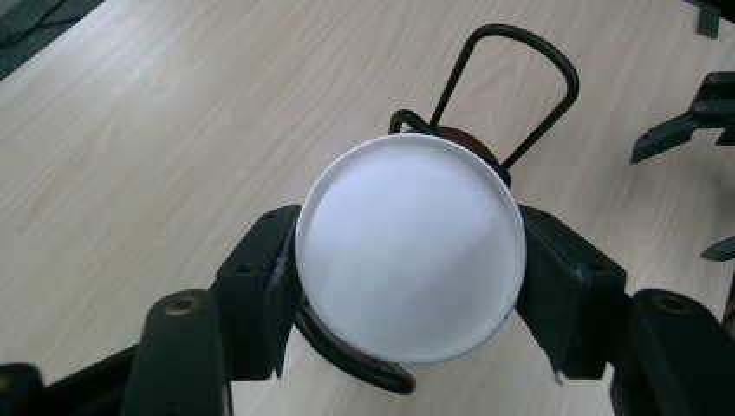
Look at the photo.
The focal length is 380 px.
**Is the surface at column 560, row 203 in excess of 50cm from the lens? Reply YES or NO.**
NO

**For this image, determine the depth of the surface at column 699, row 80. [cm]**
36.6cm

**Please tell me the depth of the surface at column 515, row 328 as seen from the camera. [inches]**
10.8in

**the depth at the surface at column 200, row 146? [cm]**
30.9cm

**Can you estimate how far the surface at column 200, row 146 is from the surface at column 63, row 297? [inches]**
5.7in

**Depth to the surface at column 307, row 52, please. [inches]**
13.8in

